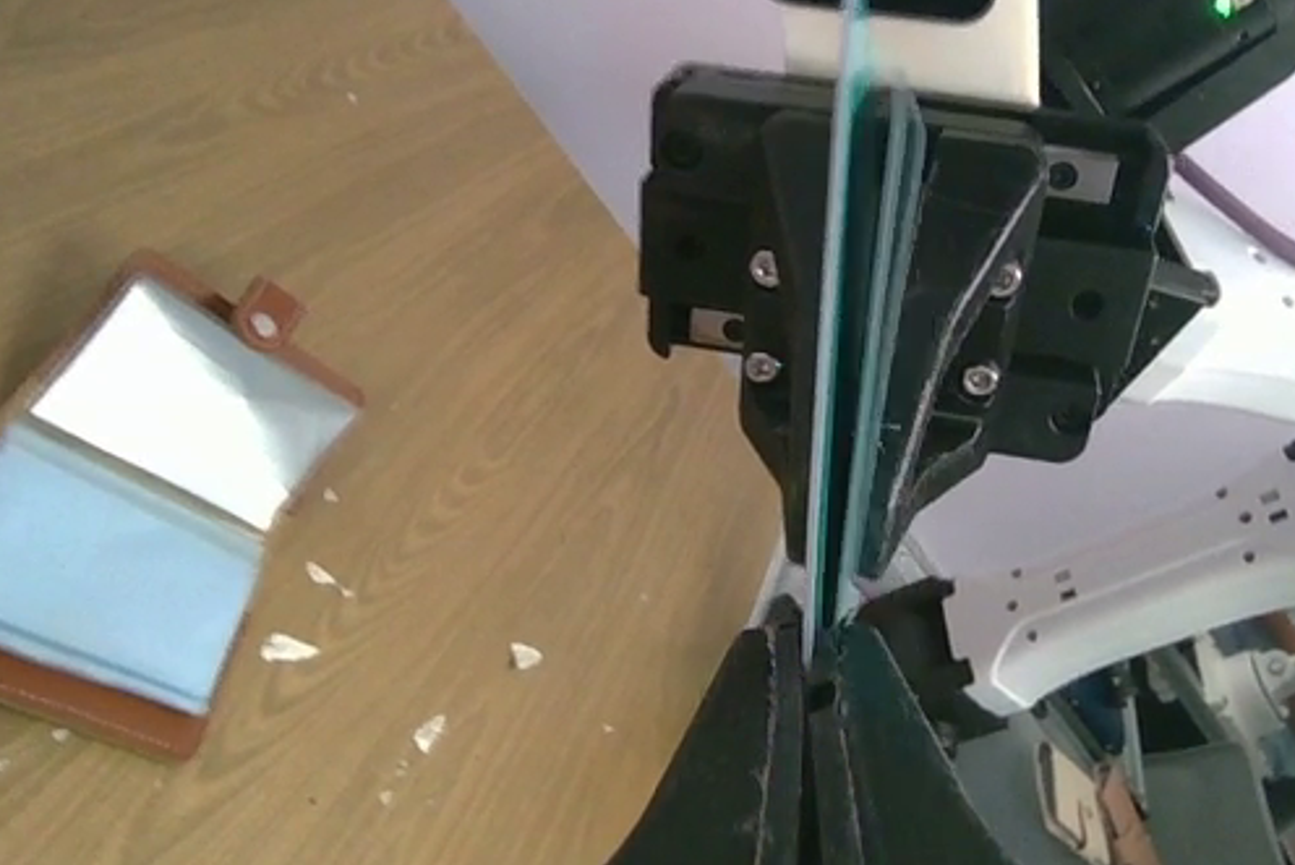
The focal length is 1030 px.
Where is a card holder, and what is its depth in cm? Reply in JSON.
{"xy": [142, 469], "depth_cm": 36.9}
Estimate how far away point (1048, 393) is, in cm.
20.6
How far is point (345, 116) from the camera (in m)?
0.561
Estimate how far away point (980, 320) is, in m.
0.185
